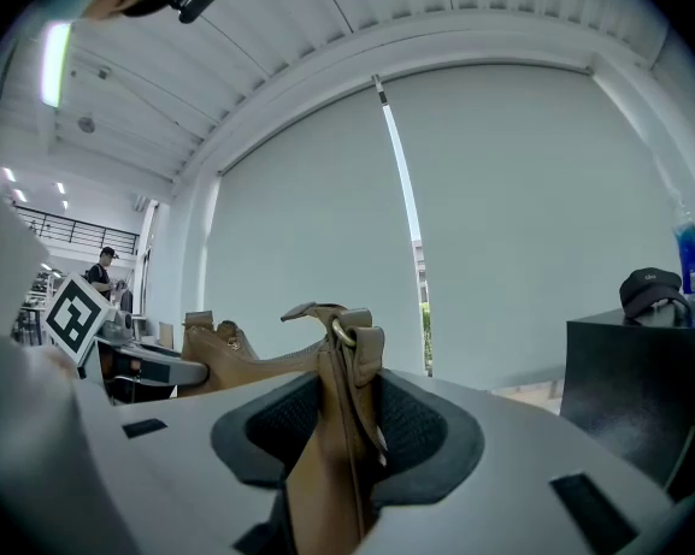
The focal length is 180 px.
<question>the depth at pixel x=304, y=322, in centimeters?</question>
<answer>89.1</answer>
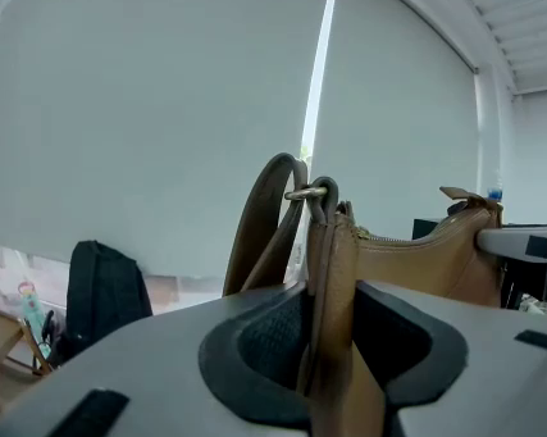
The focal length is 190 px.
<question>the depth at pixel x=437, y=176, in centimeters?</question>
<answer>93.4</answer>
